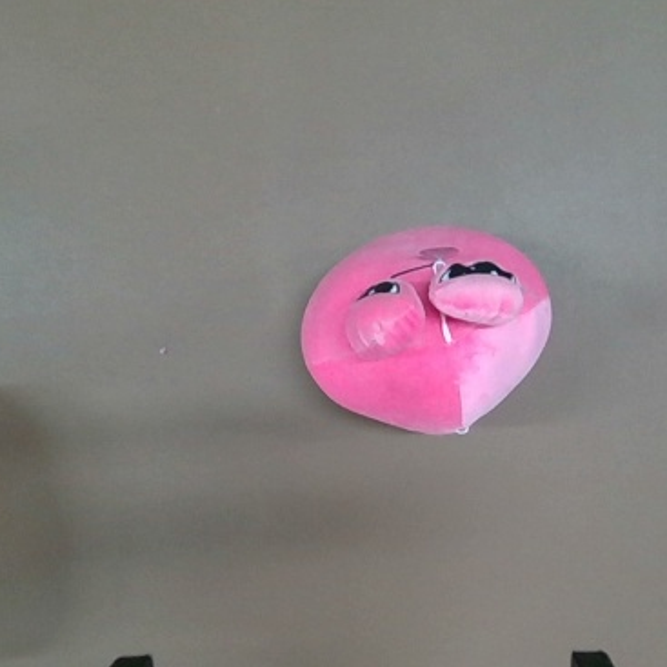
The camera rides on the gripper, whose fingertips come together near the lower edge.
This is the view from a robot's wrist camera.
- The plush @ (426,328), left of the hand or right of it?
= right
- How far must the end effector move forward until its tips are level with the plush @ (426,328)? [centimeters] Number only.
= 29.3
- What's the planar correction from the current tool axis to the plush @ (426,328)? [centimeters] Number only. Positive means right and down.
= [2.3, -7.7]
